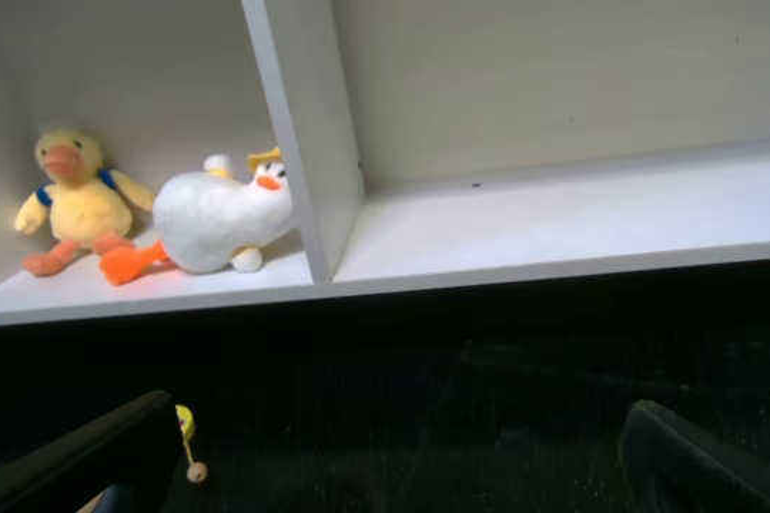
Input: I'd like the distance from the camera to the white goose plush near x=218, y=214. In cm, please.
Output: 33.0
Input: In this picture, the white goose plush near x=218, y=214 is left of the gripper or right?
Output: left
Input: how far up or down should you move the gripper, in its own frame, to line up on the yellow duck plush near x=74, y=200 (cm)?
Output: 7.5 down
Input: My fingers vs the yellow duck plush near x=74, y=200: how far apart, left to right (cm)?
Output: 29.7 to the left
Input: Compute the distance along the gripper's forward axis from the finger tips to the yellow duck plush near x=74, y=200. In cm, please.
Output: 31.2
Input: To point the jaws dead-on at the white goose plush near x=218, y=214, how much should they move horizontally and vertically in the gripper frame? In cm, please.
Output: 13.3 to the left, 5.3 down
